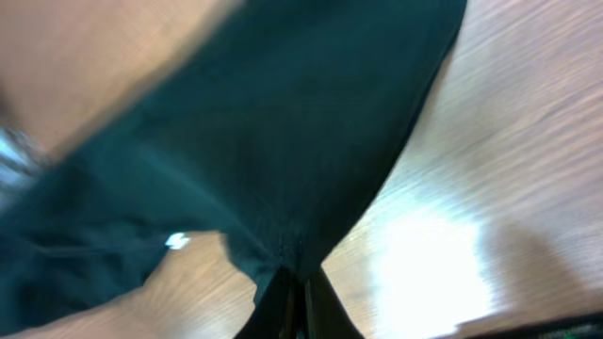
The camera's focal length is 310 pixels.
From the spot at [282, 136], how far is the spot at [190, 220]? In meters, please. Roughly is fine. About 0.18 meters, straight-line.
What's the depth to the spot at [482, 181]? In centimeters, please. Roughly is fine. That's 29 centimeters.
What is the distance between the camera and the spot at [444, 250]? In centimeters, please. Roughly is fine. Approximately 32 centimeters.
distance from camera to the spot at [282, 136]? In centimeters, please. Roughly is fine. Roughly 34 centimeters from the viewpoint.
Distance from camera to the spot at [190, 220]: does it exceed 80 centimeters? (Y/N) N
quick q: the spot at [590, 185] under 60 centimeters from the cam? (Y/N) Y
